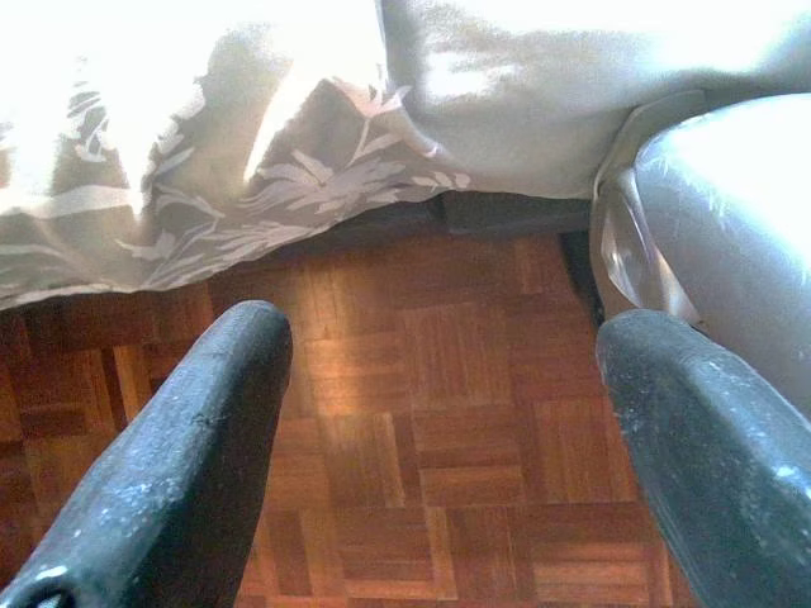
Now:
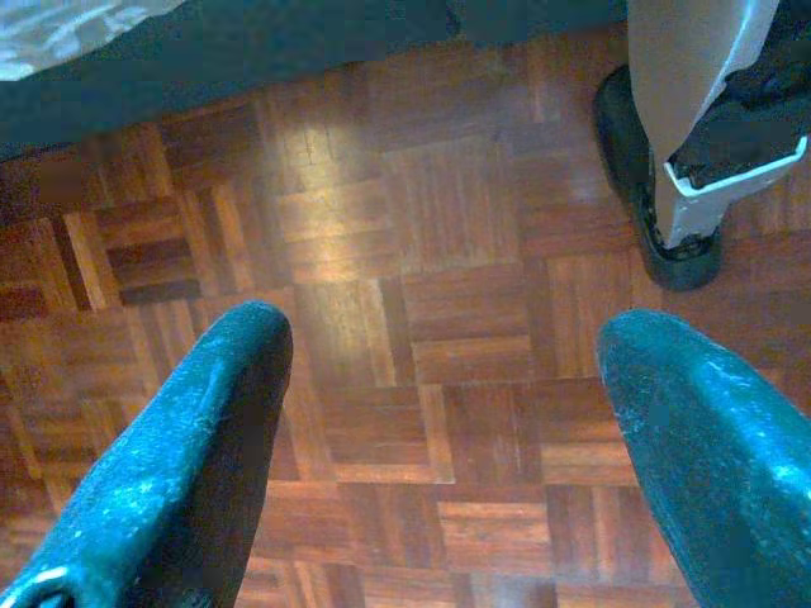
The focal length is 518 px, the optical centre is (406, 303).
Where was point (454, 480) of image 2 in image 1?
[456, 596]
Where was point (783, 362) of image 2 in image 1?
hidden
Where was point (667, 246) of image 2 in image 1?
hidden
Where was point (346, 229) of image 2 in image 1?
[365, 371]
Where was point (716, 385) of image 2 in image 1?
on the gripper
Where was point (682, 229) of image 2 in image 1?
hidden
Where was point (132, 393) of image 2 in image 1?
hidden
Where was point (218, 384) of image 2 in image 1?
on the gripper
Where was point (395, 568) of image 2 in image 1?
out of view
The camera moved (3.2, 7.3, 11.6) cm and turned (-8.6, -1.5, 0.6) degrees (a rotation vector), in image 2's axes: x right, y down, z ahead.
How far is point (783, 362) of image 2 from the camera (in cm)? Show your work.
Match in image 1: hidden, so can't triangulate
Depth ~ 52.0 cm
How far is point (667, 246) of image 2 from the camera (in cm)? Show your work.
Match in image 1: hidden, so can't triangulate
Depth ~ 47.6 cm
